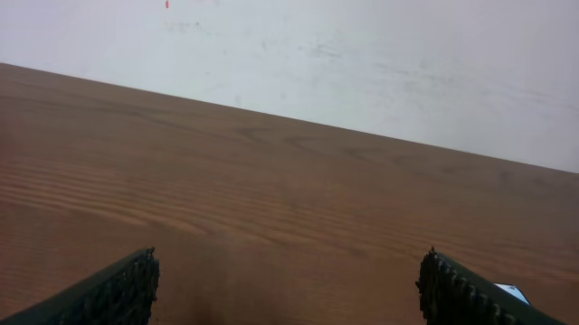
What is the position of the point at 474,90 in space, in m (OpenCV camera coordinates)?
(0.374, -0.148, 0.596)

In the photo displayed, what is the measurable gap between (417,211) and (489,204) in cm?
16.0

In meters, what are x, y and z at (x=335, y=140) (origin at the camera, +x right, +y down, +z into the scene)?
(0.085, -0.044, 0.575)

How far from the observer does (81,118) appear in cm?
45.3

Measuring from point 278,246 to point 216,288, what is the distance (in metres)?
0.081

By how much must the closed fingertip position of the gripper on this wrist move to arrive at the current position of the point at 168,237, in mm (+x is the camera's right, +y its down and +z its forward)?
(-124, 43, 204)

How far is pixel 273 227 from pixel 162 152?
0.673 ft

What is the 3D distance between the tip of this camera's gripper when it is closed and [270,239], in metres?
0.236

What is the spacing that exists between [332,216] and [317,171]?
0.329 feet

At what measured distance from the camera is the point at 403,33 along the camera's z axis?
0.538 metres

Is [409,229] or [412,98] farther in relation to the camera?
[412,98]

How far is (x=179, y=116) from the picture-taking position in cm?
52.5

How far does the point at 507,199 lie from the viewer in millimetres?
518

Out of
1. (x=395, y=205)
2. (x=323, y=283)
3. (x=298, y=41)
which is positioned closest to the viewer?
(x=323, y=283)

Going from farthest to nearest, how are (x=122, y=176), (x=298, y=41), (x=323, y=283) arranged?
(x=298, y=41) → (x=122, y=176) → (x=323, y=283)

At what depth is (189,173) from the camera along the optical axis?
1.290ft

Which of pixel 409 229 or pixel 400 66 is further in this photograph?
pixel 400 66

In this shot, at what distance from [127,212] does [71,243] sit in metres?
0.057

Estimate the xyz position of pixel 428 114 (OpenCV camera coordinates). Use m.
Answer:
(0.291, -0.104, 0.623)

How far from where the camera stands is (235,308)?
0.251 m

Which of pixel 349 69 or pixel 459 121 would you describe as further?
pixel 459 121

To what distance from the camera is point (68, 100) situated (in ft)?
1.616

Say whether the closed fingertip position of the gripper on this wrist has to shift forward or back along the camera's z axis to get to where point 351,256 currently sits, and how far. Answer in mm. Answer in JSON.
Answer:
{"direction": "forward", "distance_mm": 234}

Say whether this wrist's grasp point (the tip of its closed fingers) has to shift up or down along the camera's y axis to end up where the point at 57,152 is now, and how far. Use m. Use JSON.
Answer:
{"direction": "up", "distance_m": 0.048}

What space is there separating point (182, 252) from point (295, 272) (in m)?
0.114

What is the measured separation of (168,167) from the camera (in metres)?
0.395

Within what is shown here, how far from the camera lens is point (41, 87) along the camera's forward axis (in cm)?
51.3
